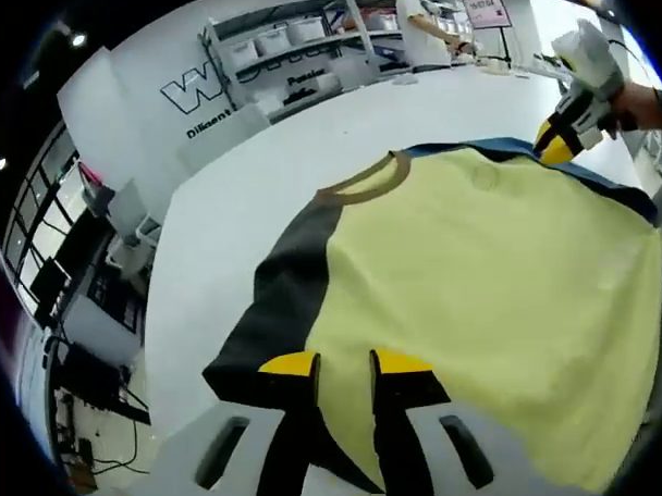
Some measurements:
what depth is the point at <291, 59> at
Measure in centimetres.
202.6 cm.
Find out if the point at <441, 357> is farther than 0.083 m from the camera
yep
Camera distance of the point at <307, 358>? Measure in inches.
3.9 in or so.
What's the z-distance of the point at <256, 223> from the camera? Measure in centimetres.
The camera is 30.3 cm from the point at <256, 223>.
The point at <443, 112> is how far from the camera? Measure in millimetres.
It's 402 mm away.
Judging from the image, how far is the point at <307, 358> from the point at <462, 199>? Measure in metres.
Looks like 0.200 m.
